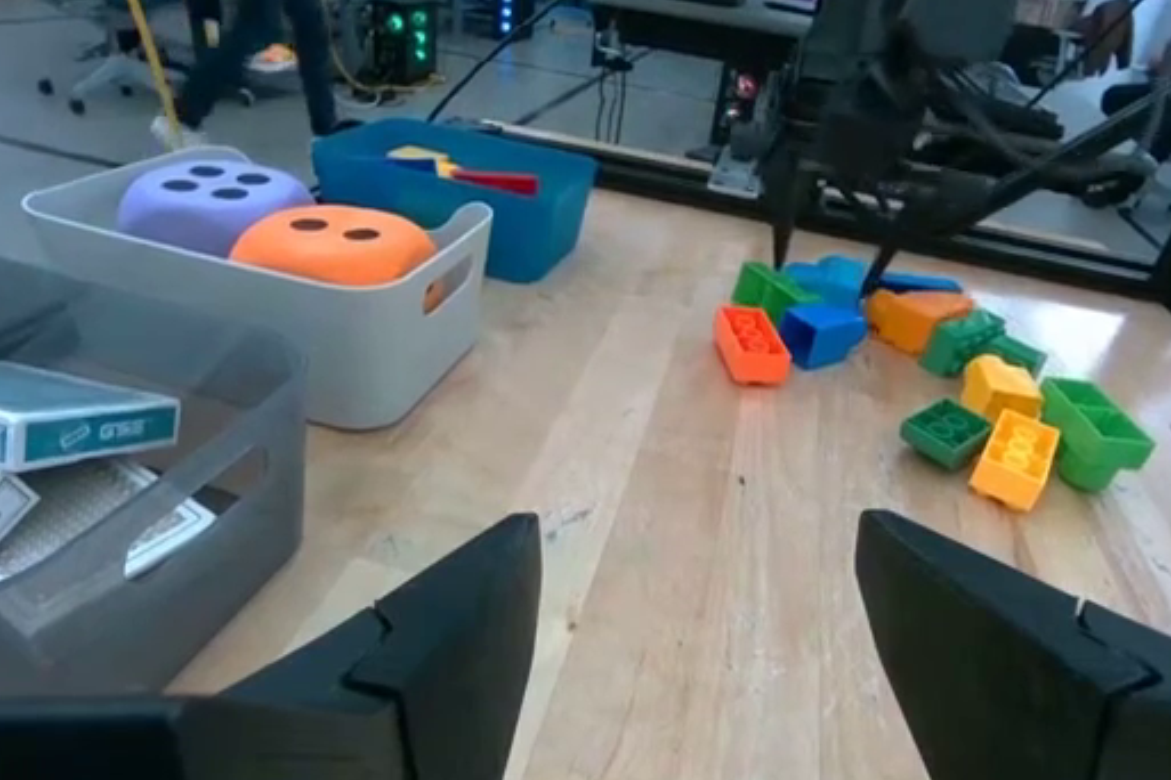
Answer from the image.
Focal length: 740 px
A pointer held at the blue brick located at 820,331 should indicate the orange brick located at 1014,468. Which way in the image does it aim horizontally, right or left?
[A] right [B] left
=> A
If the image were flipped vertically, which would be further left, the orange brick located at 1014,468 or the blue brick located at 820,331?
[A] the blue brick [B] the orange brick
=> A
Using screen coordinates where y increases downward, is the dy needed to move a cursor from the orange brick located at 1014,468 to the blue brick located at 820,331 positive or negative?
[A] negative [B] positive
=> A
